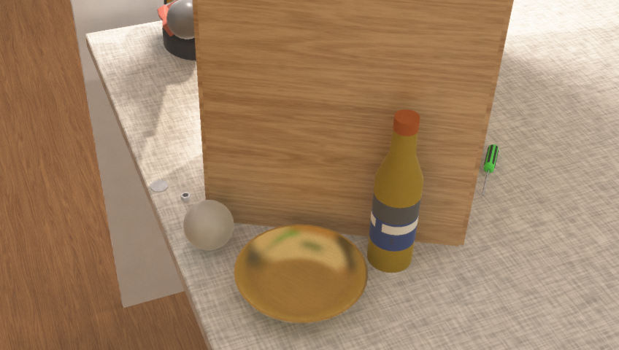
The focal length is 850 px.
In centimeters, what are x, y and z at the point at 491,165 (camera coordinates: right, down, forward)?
(27.1, -1.4, 126.5)

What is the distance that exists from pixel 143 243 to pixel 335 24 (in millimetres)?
1144

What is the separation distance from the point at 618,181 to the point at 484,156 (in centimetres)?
20.0

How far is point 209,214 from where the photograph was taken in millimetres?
1094

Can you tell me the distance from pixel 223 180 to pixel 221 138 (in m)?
0.071

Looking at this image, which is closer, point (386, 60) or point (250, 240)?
point (386, 60)

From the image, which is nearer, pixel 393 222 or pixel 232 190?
pixel 393 222

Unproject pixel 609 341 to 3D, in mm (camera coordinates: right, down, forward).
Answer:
(366, 203, 1035)

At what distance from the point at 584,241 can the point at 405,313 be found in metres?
0.291

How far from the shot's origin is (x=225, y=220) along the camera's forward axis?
1.101 meters

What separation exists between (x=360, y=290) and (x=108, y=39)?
29.75 inches

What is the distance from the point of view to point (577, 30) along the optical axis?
5.269 feet

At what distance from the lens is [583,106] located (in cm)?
141.5

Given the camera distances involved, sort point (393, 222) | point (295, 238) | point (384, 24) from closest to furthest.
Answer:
point (384, 24) → point (393, 222) → point (295, 238)

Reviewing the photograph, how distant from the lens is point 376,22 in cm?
95.0

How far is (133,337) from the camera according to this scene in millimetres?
2011

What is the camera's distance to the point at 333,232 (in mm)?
1118

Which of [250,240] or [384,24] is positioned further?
[250,240]

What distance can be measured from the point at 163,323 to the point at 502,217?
1092 millimetres

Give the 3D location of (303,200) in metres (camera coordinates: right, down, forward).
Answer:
(-0.008, 0.034, 1.134)

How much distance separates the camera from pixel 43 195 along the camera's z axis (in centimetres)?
238.5

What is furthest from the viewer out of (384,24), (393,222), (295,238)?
(295,238)

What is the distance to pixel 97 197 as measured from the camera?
2.383m
